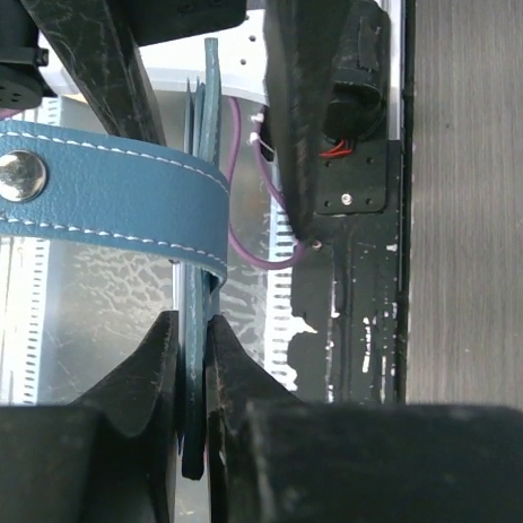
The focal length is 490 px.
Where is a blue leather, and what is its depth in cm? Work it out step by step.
Position in the image: (134, 198)
Edge pixels: (90, 242), (113, 136)
Apparent size = √((113 − 90)² + (242 − 136)²) = 108 px
Actual size ≈ 2.1 cm
Distance from the camera = focal length × actual size / apparent size = 490 × 2.1 / 108 = 9.5 cm
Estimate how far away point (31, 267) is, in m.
0.71
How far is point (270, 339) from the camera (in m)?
0.50
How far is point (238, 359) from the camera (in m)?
0.10
